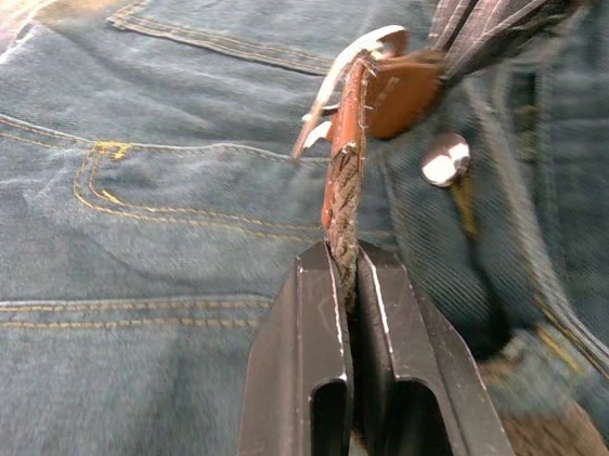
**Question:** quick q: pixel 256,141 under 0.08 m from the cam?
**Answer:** No.

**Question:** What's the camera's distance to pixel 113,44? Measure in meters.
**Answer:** 0.236

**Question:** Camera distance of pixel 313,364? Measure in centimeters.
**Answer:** 6.1

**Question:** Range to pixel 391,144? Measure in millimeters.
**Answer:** 152

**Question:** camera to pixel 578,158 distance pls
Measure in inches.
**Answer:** 5.4

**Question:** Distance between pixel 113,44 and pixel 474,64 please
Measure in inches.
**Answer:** 7.8

